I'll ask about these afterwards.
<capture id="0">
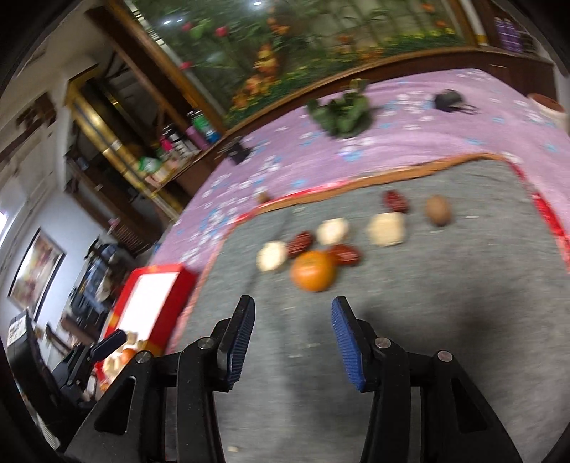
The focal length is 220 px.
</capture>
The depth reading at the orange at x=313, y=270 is 0.17 m.
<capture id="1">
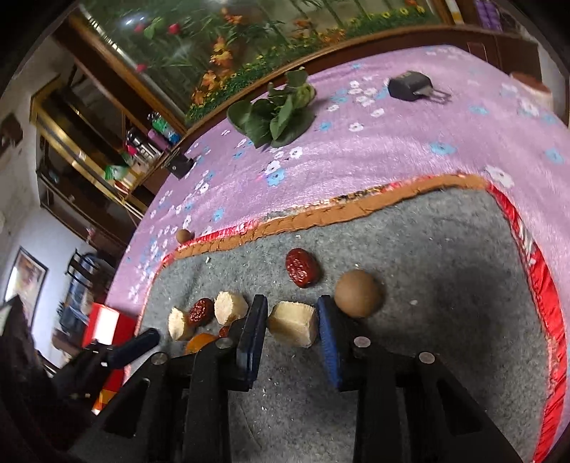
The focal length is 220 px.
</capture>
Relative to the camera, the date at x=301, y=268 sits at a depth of 0.13 m.
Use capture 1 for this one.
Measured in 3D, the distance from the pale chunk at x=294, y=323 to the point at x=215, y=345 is 0.04 m.
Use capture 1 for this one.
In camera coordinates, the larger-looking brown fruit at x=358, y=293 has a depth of 0.10 m.
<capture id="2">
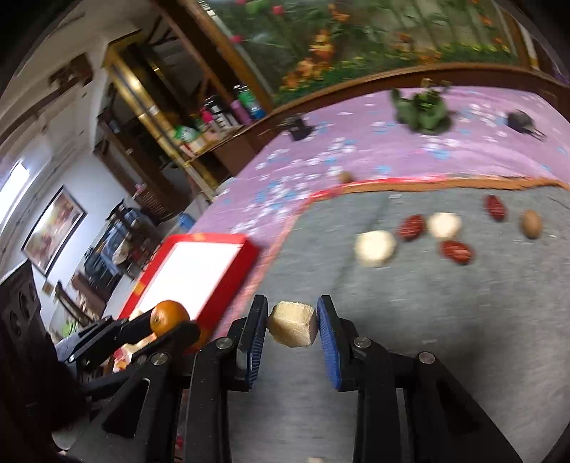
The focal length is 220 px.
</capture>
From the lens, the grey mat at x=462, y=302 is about 0.12 m away.
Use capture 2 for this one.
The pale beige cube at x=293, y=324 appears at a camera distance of 0.10 m.
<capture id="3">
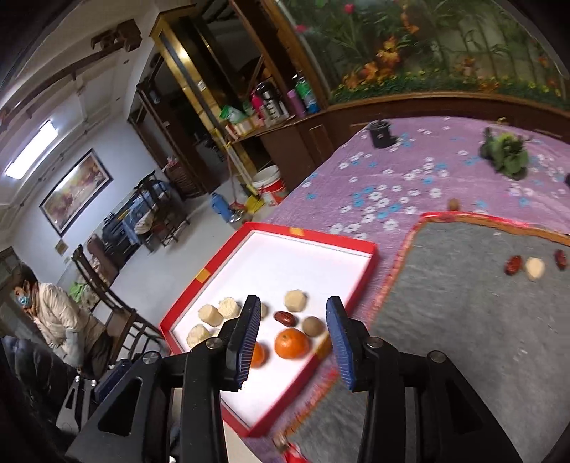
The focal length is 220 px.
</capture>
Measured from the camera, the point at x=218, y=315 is 0.29 m away.
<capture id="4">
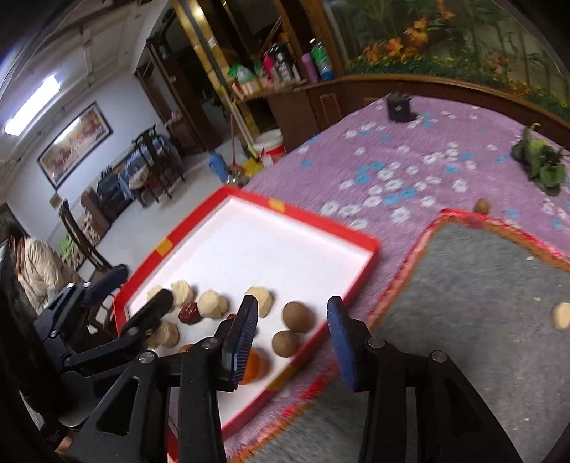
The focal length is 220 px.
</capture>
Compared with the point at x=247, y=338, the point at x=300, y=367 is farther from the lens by 0.06 m.
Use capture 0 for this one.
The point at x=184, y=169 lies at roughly 1.53 m from the camera.
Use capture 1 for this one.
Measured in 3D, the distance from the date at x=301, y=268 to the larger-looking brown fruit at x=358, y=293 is 0.04 m.
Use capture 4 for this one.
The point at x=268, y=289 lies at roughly 0.21 m from the camera.
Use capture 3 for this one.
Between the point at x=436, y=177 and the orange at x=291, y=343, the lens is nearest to the orange at x=291, y=343.
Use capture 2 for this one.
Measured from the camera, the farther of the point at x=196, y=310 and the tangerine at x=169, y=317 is the point at x=196, y=310.
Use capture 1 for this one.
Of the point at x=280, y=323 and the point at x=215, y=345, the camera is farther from the point at x=280, y=323.
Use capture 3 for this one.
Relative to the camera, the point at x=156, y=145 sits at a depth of 3.89 m.
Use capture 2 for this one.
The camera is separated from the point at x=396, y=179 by 0.23 m.
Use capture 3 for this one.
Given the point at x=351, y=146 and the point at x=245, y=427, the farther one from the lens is the point at x=351, y=146.
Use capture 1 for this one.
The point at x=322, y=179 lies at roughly 0.19 m from the camera.
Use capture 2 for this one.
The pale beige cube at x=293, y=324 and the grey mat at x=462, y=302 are 0.13 m apart.
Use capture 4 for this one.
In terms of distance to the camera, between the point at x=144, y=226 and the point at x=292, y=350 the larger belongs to the point at x=144, y=226.
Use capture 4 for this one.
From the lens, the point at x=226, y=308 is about 0.20 m away.
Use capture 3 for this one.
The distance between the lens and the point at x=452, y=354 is 0.15 m.
